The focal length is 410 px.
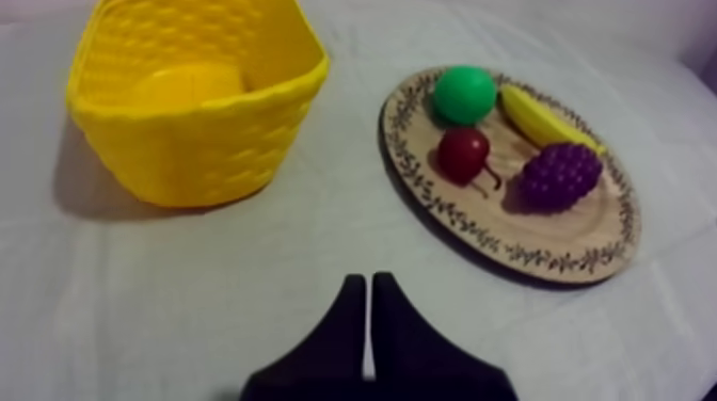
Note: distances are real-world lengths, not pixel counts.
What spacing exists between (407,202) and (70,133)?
0.338 metres

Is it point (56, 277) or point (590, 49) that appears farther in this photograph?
point (590, 49)

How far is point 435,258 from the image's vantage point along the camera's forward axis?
332mm

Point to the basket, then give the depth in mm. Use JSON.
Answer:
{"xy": [203, 149], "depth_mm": 256}

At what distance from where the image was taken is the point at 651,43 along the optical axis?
2.862ft

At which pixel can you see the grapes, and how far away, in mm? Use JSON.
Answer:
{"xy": [558, 176], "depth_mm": 359}

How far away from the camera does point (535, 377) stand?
0.907 feet

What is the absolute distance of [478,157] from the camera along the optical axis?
364 millimetres

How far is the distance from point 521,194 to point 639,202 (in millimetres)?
203

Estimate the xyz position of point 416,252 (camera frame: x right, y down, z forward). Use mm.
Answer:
(47, 39, 332)

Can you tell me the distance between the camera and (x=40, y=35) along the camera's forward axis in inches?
16.80

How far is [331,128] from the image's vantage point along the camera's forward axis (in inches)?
15.98

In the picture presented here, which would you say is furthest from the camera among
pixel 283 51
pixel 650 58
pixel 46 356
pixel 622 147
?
pixel 650 58

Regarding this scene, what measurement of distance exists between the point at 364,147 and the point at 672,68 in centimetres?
106.7

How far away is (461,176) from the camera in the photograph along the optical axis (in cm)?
37.3

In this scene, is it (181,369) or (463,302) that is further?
(463,302)

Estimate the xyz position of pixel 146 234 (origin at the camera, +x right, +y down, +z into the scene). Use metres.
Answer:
(-0.165, 0.024, 0.291)

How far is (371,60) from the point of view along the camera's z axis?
0.503 meters

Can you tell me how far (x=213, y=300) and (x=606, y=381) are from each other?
0.323m
